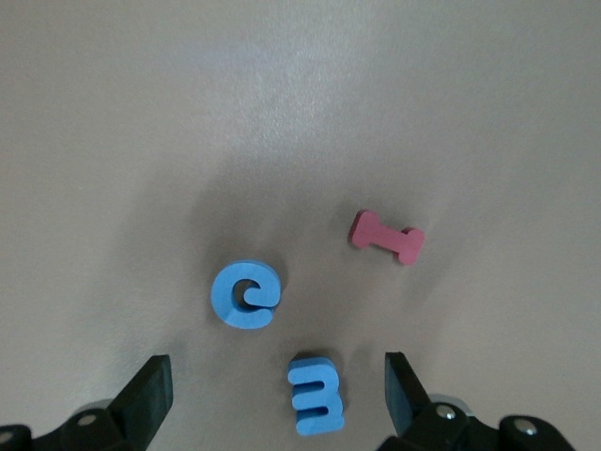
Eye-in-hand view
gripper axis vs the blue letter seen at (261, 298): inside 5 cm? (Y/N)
Y
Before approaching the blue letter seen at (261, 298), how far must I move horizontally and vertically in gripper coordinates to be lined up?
left 0.8 cm and up 2.6 cm
